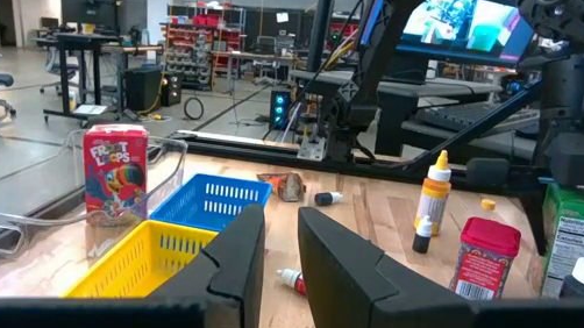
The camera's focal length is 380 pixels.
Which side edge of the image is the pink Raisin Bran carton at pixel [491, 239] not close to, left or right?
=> Left.
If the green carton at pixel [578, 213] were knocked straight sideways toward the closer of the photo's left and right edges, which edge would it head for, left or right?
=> Right.
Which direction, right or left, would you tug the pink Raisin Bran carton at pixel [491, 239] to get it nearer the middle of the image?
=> Left.
